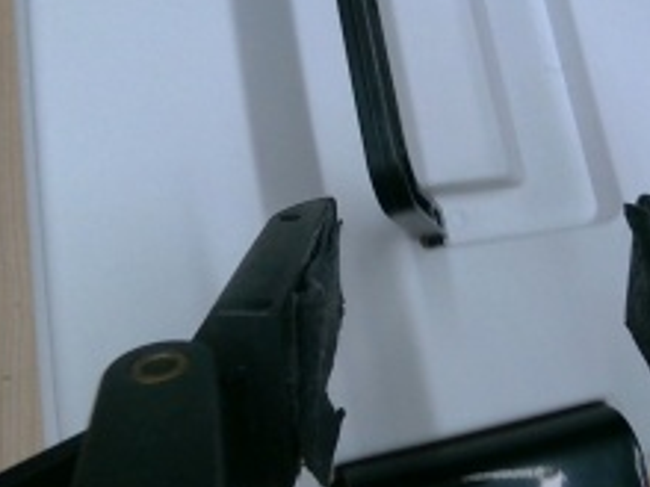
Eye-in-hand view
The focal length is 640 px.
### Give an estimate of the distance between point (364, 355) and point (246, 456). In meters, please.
0.077 meters

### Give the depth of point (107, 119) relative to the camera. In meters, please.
0.162 meters

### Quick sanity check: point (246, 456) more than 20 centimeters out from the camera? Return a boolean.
False

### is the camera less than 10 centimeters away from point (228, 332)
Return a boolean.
True

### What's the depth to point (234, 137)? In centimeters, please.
16.4 centimeters

